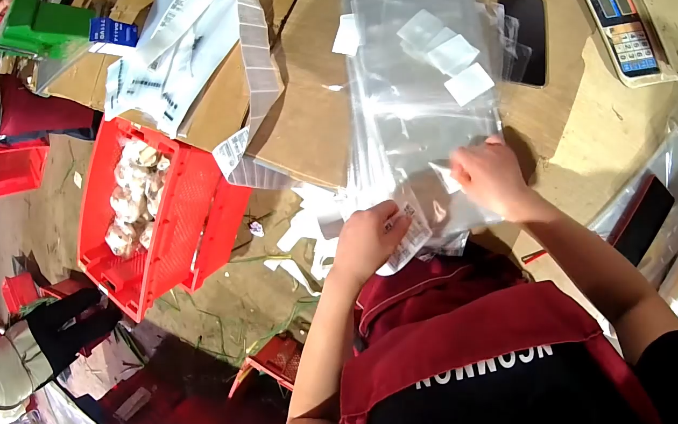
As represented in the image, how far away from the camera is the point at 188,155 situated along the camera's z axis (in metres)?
0.909

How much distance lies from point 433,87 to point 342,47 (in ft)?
0.507

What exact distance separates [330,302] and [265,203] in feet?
3.921

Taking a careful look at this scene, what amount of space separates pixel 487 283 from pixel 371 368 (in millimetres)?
234

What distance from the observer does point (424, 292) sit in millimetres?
439

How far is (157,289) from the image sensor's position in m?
1.026

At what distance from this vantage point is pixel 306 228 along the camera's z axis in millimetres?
1429

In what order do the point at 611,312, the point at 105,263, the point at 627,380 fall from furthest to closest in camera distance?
the point at 105,263 > the point at 611,312 > the point at 627,380

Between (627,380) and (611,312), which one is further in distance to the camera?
(611,312)

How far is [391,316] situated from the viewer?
0.438 meters

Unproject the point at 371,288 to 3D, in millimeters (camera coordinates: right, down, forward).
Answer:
(51, 119, 505)

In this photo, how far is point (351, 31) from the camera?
462 millimetres

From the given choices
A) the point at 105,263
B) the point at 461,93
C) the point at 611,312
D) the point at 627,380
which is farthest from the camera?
the point at 105,263

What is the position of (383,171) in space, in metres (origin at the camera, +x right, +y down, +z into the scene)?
(0.065, -0.061, 0.490)

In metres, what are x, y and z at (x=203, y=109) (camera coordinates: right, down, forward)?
(-0.248, -0.188, 0.545)

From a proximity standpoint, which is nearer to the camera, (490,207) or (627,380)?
(627,380)

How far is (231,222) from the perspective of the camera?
1450mm

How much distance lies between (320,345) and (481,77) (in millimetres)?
408

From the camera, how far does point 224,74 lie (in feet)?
1.728

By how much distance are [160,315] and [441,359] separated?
6.768 ft

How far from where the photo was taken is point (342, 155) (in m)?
0.510

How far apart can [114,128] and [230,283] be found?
990 millimetres
